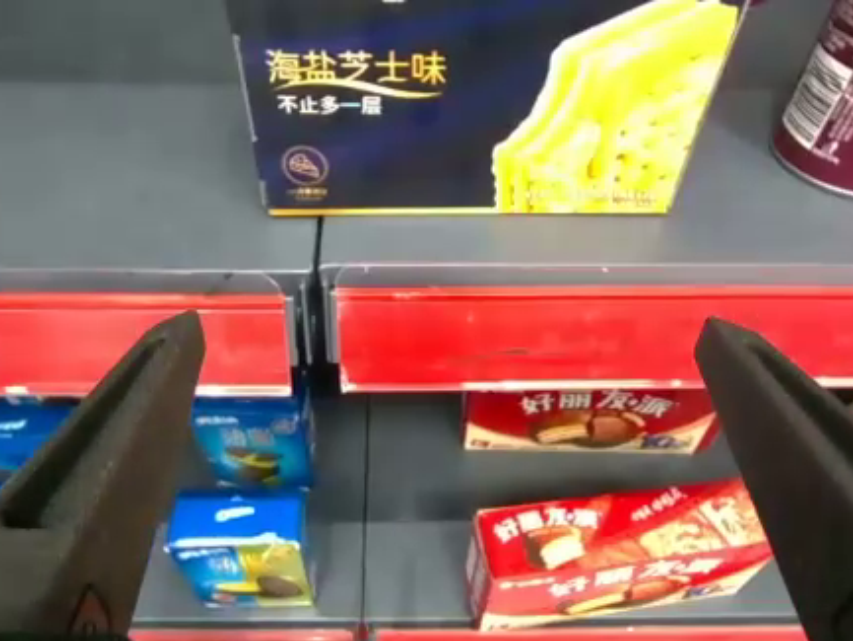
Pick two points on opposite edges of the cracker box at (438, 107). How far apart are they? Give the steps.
Physical span ≈ 15.8 cm
Edge pixels: (249, 107), (706, 107)
Apparent span = 706 − 249 = 457 px
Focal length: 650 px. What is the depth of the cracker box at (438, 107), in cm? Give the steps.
Distance from the camera = focal length × physical span / apparent span = 650 × 15.8 / 457 = 22.5 cm
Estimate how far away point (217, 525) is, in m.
0.464
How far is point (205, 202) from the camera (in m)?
0.262
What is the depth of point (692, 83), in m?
0.217
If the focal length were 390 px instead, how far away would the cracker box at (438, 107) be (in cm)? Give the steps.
Distance from the camera = focal length × physical span / apparent span = 390 × 15.8 / 457 = 13.5 cm
